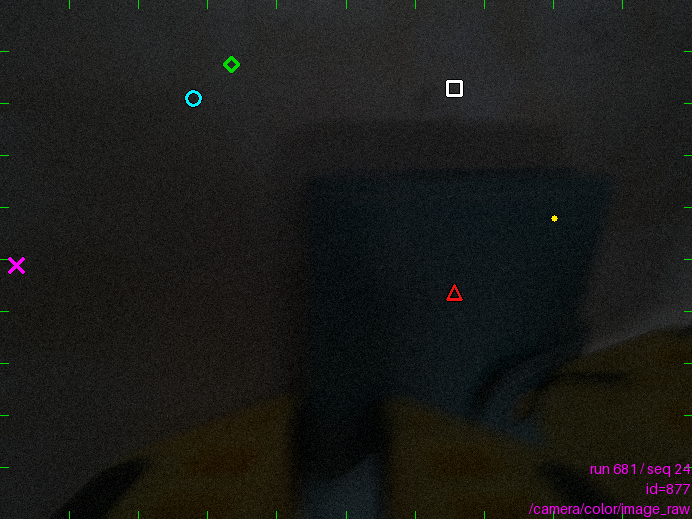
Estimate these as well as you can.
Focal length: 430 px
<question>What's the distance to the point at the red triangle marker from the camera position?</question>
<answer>~3.4 inches</answer>
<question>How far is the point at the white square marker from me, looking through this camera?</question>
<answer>~3.6 inches</answer>
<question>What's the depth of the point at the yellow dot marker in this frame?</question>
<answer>~3.6 inches</answer>
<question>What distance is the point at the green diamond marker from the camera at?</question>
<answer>~2.8 inches</answer>
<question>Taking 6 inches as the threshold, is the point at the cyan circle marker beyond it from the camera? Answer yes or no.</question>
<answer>No</answer>
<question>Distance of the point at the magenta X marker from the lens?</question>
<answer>~2.5 inches</answer>
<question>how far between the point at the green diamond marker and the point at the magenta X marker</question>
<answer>~1.8 inches</answer>
